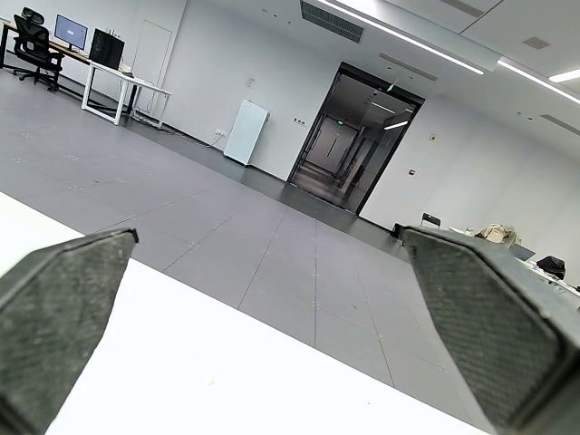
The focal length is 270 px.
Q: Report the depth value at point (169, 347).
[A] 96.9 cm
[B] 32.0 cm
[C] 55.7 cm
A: B
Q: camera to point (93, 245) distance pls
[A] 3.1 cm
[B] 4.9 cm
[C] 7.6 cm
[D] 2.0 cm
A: C
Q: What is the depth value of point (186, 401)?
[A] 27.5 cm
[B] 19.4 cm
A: A
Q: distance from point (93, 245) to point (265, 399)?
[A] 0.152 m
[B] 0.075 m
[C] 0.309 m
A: C
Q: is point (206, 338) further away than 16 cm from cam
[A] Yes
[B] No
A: A
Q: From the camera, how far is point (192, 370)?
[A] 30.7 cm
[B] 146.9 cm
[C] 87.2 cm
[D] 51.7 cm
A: A
